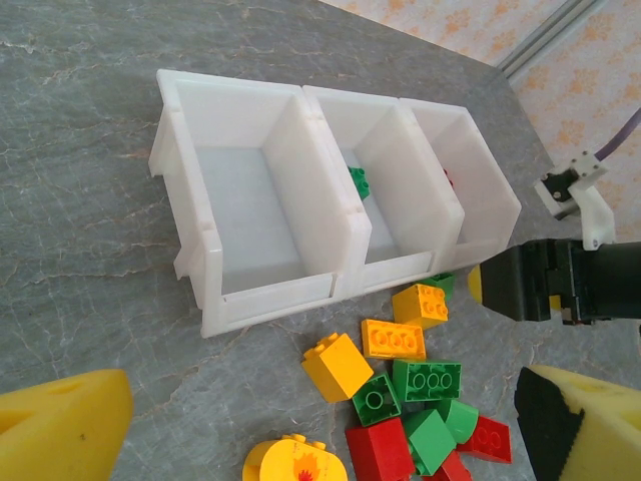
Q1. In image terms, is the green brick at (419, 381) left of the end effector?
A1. No.

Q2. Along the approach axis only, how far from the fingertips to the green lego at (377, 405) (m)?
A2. About 0.153 m.

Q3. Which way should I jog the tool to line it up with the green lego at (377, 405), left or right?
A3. Right.

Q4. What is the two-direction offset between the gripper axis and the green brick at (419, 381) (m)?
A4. Right by 0.084 m, down by 0.180 m.

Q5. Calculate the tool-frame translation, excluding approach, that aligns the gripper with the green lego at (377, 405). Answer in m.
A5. Right by 0.045 m, down by 0.178 m.

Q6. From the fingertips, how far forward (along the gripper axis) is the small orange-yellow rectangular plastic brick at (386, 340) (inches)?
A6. About 8.0 in.

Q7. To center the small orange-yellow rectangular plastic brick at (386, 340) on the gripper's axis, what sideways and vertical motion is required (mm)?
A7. Right by 57 mm, down by 156 mm.

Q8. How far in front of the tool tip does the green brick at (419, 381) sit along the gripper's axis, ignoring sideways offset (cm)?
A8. About 18.1 cm.

